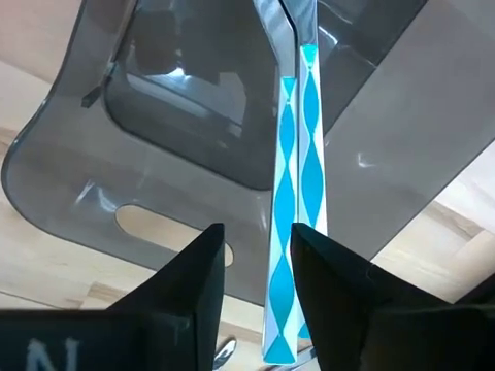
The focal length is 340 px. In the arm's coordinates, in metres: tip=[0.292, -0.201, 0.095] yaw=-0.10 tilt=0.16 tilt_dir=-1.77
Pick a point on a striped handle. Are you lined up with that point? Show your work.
Striped handle: pixel (279, 329)
Spot straight below the gripper: (252, 132)
Gap right in the picture ~ 0.010 m
Gap up in the picture ~ -0.047 m
Picture right, in the arm's axes = (cos(yaw), sin(yaw)) = (cos(-0.10), sin(-0.10)) = (0.995, -0.100)
Picture up, in the arm's axes = (-sin(yaw), cos(yaw)) = (0.100, 0.995)
Move = gap right * picture right + gap up * picture up = 0.010 * (0.995, -0.100) + (-0.047) * (0.100, 0.995) = (0.005, -0.048) m
Target = tip + move = (0.292, -0.201) + (0.005, -0.048) = (0.297, -0.249) m
Distance to move = sqrt(0.005**2 + (-0.048)**2) = 0.048 m
Lined up (within 0.02 m)? 0.048 >= 0.02, so no
